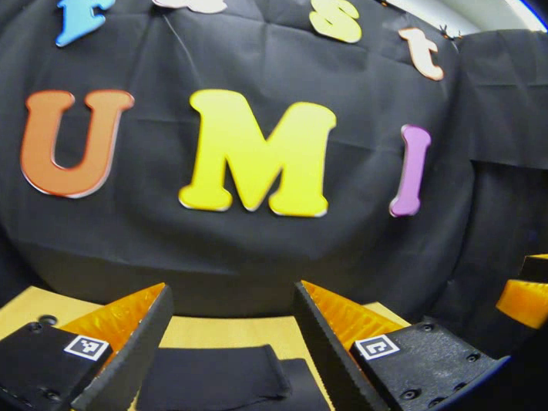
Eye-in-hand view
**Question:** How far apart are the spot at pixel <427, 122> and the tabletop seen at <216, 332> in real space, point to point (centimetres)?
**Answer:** Looks like 95.2 cm.

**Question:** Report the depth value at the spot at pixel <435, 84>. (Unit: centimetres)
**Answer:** Around 67.0 cm.

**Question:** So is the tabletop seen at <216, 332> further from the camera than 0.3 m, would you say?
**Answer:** Yep.

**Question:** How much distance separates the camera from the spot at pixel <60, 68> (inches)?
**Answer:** Somewhere near 14.4 in.

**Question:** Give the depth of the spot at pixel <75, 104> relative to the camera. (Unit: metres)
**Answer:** Close to 0.401 m.

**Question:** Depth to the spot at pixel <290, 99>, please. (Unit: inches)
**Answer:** It's about 20.9 in away.

